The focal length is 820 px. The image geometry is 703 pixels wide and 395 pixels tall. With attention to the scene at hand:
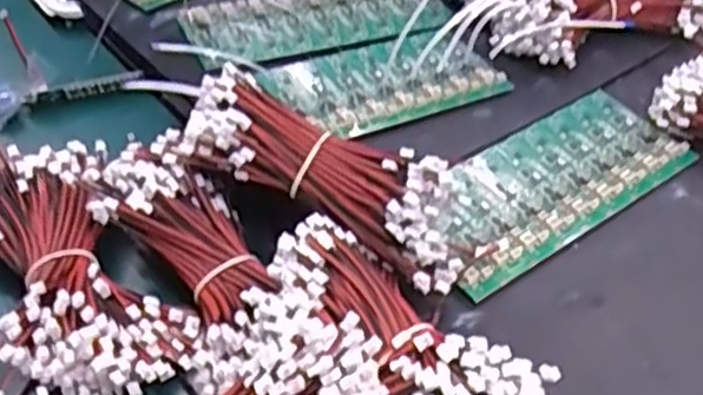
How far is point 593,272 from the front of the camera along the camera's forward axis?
45.8 cm

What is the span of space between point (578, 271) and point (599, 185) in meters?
0.066

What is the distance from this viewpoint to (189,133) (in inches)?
16.85

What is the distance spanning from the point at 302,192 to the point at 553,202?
156 millimetres

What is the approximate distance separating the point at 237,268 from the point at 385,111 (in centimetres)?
15.7

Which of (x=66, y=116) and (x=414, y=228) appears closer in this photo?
(x=414, y=228)

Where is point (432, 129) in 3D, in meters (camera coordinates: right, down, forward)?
(0.052, -0.044, 0.523)

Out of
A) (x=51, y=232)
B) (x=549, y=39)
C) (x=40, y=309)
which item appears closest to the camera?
(x=40, y=309)

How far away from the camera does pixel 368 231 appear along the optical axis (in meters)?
0.422

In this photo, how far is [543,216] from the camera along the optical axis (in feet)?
1.561

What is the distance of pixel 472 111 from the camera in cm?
53.7

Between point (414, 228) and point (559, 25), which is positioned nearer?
point (414, 228)

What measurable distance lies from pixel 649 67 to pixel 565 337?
253 mm

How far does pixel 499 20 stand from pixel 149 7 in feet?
0.840

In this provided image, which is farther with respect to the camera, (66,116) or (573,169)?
(66,116)

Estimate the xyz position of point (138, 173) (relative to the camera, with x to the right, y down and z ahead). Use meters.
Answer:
(-0.114, -0.013, 0.438)

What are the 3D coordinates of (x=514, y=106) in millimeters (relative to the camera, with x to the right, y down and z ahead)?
(110, -61, 549)

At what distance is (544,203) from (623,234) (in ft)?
0.159

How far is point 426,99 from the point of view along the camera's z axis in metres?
0.536

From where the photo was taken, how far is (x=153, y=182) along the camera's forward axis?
43.2 centimetres

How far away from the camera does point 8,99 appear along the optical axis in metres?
0.549

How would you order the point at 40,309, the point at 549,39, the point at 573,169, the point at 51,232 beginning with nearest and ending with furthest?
the point at 40,309 → the point at 51,232 → the point at 573,169 → the point at 549,39

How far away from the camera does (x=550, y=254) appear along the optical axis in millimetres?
463
